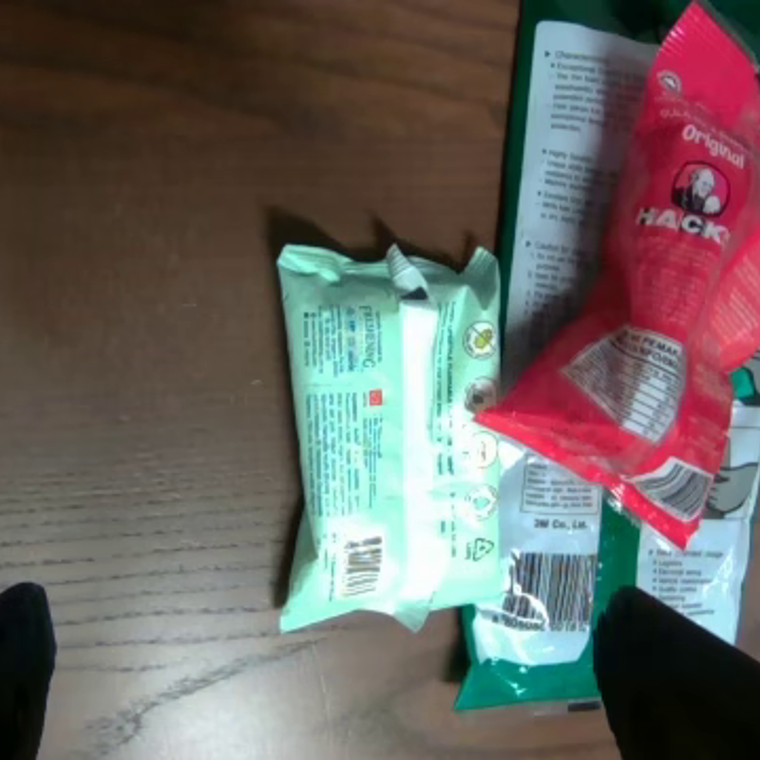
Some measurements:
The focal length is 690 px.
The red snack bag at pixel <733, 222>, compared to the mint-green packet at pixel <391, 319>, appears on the right side in the image.
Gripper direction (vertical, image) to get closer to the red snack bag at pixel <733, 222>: up.
